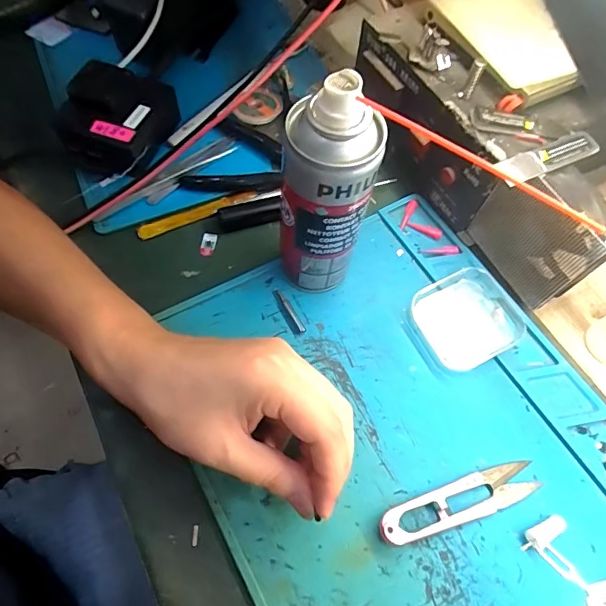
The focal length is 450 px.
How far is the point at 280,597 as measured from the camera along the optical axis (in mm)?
239

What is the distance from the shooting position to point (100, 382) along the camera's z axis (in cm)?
24.2

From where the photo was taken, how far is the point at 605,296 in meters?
0.338

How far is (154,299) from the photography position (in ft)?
1.045

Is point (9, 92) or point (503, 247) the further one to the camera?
point (9, 92)

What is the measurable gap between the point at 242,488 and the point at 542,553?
0.568ft

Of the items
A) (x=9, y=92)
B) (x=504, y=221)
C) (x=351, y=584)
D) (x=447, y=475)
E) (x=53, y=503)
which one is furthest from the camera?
(x=53, y=503)

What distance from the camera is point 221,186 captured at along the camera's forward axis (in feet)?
1.173

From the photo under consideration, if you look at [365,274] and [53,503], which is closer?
[365,274]

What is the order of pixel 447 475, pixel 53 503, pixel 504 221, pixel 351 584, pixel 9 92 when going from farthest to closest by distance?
pixel 53 503, pixel 9 92, pixel 504 221, pixel 447 475, pixel 351 584

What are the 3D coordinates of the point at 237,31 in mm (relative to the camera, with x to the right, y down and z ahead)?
(-61, -253, 417)

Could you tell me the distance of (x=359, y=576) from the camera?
24.6 centimetres

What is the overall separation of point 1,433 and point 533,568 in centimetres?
106.2

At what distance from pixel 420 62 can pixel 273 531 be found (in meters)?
0.316

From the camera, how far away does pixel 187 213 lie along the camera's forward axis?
13.70 inches

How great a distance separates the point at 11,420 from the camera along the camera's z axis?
0.974 m

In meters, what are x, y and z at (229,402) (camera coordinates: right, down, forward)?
(-0.036, 0.048, 0.216)

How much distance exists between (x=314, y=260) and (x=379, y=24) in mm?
191

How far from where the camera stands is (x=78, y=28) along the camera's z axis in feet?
1.440

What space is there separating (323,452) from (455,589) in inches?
4.56

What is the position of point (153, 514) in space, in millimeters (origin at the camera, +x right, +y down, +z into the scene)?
(-86, 122, 258)

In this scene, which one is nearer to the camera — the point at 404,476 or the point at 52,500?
the point at 404,476

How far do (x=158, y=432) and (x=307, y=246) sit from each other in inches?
5.24
